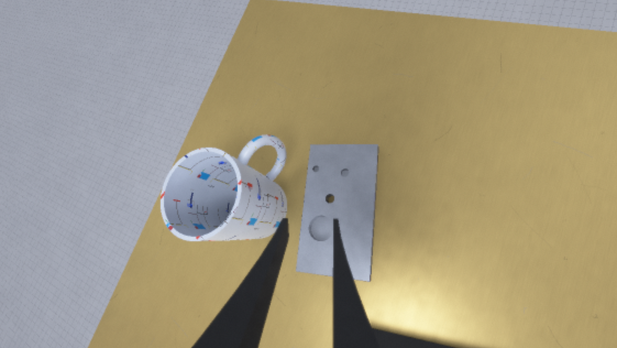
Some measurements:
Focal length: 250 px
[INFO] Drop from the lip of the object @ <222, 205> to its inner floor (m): 0.095
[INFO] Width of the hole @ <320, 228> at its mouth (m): 0.027
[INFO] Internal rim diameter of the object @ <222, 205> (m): 0.073
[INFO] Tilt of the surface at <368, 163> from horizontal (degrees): 0
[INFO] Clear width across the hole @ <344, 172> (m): 0.009
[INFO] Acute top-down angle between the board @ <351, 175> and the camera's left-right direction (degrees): 83
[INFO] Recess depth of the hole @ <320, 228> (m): 0.009
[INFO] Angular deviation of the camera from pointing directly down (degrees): 25
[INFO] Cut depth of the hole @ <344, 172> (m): 0.005
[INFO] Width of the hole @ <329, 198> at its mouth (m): 0.010
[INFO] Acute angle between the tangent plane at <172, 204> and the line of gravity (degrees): 1
